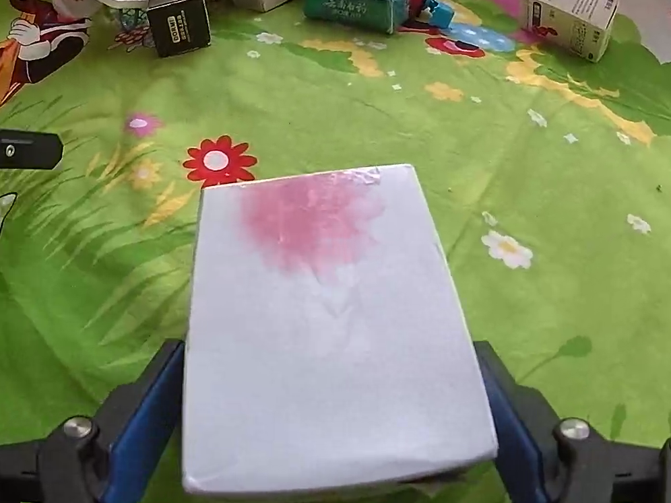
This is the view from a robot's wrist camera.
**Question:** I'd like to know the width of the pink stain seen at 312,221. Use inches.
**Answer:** I'd say 1.4in.

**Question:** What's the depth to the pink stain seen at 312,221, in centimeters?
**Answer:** Around 11.4cm.

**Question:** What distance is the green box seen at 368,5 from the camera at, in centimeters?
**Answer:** Its depth is about 24.7cm.

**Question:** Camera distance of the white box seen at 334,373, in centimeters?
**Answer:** 8.7cm or so.

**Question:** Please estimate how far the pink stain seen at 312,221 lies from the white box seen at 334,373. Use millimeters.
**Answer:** Looks like 44mm.

